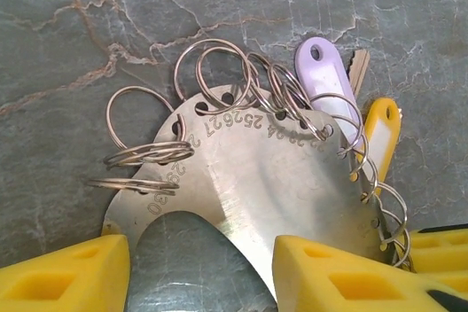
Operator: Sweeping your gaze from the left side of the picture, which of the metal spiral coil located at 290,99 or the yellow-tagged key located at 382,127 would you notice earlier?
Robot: The metal spiral coil
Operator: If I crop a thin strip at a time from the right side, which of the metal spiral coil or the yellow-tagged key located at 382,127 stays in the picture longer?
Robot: The metal spiral coil
